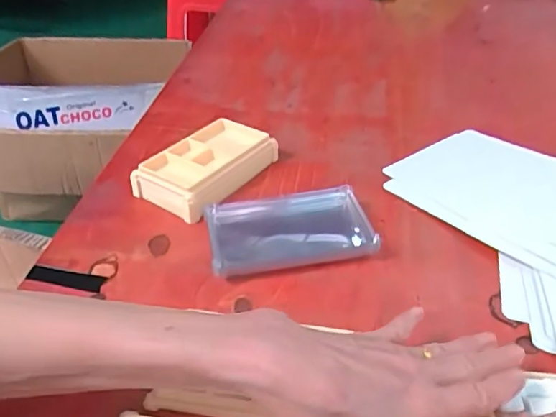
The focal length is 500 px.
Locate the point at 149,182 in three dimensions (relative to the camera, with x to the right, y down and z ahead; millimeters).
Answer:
(-126, -26, 489)

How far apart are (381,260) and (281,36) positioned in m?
0.564

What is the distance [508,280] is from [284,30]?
0.635 m

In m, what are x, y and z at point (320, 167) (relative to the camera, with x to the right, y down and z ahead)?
(0.045, -0.043, 0.531)

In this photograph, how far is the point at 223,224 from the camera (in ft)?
1.502

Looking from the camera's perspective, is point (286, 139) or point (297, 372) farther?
point (286, 139)

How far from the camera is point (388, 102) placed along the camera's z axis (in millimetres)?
659

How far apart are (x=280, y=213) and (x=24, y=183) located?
4.026 feet

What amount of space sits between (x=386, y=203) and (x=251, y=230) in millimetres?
139

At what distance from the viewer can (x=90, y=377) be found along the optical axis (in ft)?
0.834

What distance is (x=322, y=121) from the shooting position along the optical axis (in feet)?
2.032

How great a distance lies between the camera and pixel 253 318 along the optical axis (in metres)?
0.265

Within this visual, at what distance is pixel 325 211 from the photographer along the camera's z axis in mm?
474

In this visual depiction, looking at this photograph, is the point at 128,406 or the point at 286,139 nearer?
the point at 128,406

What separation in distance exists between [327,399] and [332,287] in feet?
0.567

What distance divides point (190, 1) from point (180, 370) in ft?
7.029

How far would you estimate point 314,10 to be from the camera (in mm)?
1027

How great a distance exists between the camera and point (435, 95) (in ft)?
2.253

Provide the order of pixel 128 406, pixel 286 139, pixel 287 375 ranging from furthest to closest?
pixel 286 139 → pixel 128 406 → pixel 287 375

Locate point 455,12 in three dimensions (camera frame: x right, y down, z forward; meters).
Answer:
(0.357, -0.394, 1.004)

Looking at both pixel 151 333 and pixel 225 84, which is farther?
pixel 225 84

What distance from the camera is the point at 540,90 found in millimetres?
694

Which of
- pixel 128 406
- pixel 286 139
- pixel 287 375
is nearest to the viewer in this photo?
pixel 287 375
